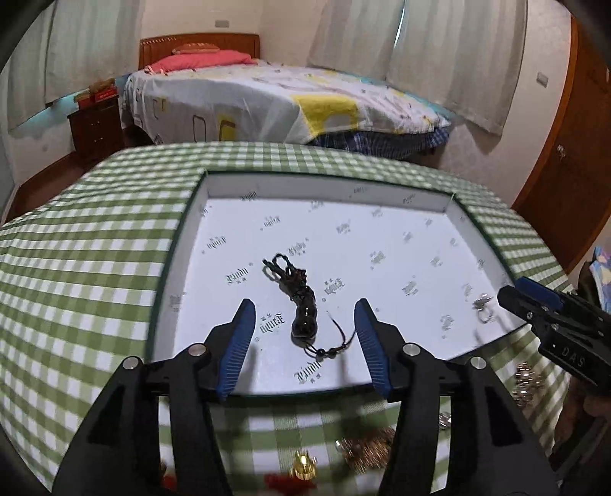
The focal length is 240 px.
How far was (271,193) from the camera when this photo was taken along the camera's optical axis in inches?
9.96

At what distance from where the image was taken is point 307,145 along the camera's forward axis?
0.44 meters

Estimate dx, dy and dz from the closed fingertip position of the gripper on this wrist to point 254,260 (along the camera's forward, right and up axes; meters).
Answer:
(0.064, -0.042, 0.023)

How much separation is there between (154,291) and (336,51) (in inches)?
82.77

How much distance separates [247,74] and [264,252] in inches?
33.46

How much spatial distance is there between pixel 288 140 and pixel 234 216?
28.2 cm

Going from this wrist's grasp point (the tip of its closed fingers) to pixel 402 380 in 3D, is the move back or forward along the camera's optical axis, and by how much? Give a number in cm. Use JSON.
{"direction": "back", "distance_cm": 6.7}

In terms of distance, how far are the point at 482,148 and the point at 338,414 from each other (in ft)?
5.87

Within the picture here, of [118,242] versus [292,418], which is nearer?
[292,418]

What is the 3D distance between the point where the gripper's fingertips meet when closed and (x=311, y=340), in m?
0.04

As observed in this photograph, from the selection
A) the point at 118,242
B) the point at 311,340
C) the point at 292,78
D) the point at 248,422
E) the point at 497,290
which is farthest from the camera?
the point at 292,78

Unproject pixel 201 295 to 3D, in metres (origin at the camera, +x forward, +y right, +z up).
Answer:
(0.162, -0.078, -0.037)

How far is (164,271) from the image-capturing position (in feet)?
0.44

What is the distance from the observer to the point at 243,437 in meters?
0.10

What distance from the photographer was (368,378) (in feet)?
0.45

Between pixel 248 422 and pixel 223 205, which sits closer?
pixel 248 422

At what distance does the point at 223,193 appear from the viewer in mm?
243

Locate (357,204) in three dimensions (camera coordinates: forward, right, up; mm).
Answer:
(277, 63, 51)

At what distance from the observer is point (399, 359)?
0.237ft

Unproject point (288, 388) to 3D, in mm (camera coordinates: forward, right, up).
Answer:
(126, -10, -87)

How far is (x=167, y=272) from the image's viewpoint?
0.14m

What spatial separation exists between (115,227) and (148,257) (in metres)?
0.07

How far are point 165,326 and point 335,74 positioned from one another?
1881 millimetres

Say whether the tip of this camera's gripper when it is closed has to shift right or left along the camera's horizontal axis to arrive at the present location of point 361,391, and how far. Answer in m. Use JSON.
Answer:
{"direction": "right", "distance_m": 0.037}

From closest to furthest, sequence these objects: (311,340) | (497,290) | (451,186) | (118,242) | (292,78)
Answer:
(311,340) → (118,242) → (497,290) → (451,186) → (292,78)

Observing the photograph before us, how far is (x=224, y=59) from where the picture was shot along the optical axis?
141.4 cm

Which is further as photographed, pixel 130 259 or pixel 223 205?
pixel 223 205
